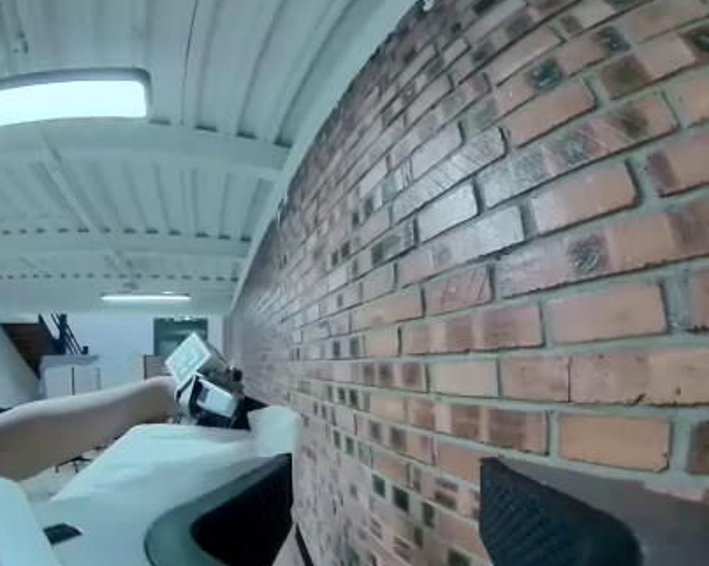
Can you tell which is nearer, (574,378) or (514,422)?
(574,378)

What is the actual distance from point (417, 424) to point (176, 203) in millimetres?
2461

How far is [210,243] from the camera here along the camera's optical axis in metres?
2.72

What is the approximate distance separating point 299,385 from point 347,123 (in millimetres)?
881

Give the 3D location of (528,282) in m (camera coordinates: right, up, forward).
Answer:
(0.193, 0.006, 0.263)

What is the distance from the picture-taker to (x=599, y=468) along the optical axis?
0.15 metres

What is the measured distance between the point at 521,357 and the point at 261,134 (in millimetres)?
1753

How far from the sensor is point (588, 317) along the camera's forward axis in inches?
7.92

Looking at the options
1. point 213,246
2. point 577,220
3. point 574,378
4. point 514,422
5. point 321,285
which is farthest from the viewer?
point 213,246

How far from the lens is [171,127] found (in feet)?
4.28

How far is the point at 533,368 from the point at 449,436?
166 millimetres

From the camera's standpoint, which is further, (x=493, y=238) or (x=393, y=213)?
(x=393, y=213)

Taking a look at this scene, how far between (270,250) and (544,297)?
1481 millimetres

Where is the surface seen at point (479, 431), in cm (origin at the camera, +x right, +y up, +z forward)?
(16.1, -18.8, 28.5)

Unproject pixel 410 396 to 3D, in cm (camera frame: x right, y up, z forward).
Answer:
(9.3, -18.8, 40.8)

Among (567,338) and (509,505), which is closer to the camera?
(509,505)

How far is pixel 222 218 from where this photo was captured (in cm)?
237.7

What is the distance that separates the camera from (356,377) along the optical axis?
0.57 meters

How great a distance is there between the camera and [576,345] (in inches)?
8.14

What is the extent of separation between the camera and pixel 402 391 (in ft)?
1.41

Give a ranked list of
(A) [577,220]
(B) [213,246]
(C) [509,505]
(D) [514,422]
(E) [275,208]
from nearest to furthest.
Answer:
1. (C) [509,505]
2. (A) [577,220]
3. (D) [514,422]
4. (E) [275,208]
5. (B) [213,246]

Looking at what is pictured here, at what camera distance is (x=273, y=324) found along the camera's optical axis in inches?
53.63

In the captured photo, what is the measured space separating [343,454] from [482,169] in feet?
2.24
